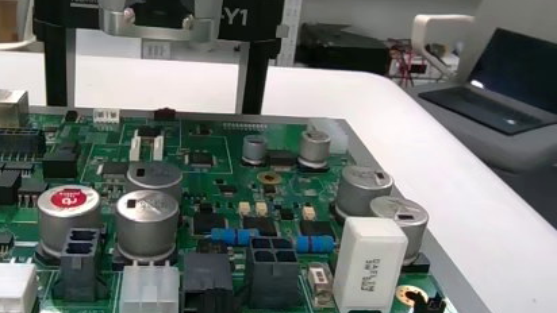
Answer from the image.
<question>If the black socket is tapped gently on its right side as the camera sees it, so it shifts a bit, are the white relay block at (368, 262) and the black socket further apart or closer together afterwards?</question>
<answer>further apart</answer>
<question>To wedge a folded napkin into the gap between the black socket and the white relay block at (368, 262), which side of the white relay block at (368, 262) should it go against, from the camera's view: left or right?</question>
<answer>left</answer>
